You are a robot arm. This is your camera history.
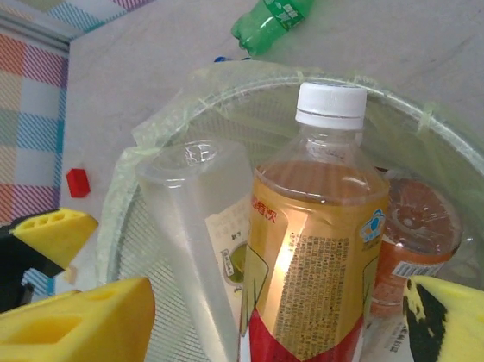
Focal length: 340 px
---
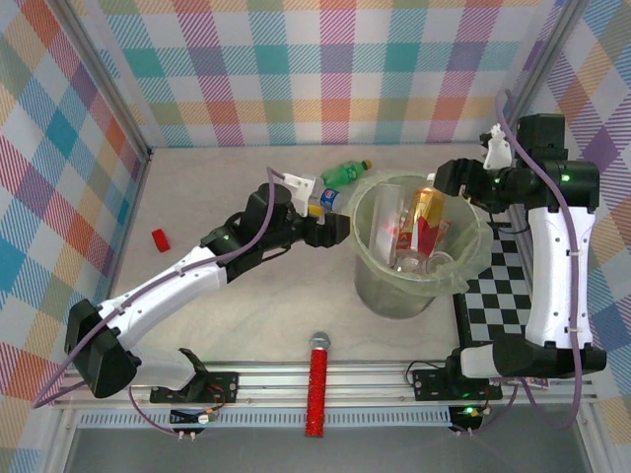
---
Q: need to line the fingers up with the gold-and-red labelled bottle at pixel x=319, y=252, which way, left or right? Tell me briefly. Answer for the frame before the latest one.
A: My answer: right.
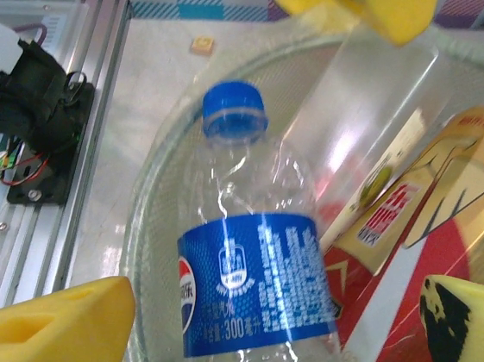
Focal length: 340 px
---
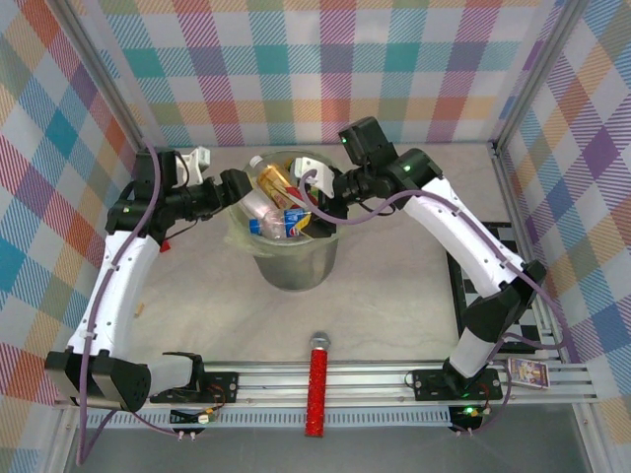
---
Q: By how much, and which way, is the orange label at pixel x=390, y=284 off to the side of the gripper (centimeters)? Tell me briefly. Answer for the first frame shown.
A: Around 6.5 cm to the right.
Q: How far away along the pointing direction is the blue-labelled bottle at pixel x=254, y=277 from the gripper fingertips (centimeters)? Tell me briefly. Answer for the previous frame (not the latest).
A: Roughly 1.4 cm.
